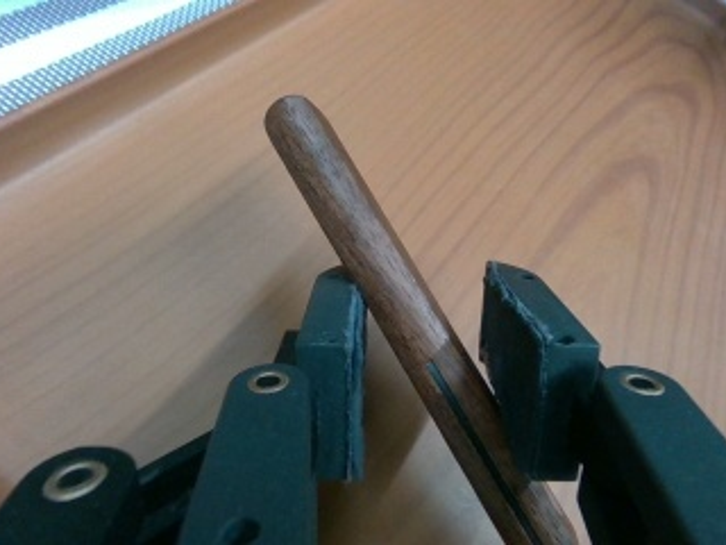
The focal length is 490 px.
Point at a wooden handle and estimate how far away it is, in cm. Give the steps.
Pixel: (377, 282)
Edges: (390, 344), (441, 313)
Apparent size = sqrt((441 - 390)^2 + (344 - 313)^2) = 60 px
True size: about 1.0 cm
Distance = focal length * true size / apparent size = 490 * 1.0 / 60 = 8.2 cm
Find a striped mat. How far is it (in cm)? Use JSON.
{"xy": [1, 78], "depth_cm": 13.3}
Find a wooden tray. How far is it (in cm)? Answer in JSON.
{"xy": [636, 148], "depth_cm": 20.0}
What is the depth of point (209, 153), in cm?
13.7
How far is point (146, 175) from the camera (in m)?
0.128
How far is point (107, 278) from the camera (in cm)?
11.2
